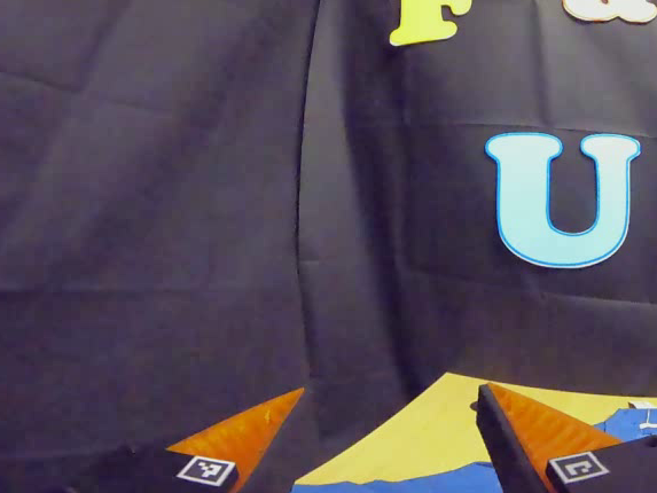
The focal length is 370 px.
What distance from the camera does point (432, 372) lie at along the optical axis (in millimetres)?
875

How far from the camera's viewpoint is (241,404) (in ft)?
2.480

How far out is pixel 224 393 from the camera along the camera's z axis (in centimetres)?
73.4

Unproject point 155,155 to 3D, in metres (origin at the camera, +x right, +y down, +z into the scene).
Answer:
(-0.368, -0.207, 0.685)

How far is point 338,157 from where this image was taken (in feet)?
3.079

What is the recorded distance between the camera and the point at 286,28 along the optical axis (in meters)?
0.900

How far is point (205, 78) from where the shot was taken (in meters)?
0.756

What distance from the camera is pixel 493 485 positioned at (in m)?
0.352

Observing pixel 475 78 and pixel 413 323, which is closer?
pixel 475 78

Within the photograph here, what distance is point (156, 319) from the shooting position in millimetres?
668

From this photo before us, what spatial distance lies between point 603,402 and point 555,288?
322mm

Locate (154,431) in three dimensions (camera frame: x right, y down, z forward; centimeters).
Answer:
(-38.4, 43.0, 61.4)

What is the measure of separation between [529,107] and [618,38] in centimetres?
30.2

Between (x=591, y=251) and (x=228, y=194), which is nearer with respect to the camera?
(x=591, y=251)

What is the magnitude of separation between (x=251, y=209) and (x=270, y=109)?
0.977 feet

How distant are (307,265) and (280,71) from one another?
0.594m

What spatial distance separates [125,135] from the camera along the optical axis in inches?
25.25

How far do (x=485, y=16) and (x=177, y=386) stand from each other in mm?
1189

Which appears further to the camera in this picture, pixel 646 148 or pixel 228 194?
pixel 228 194

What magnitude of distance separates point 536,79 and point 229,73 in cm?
72.0

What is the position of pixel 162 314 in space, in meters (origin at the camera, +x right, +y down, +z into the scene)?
(-0.339, 0.154, 0.676)
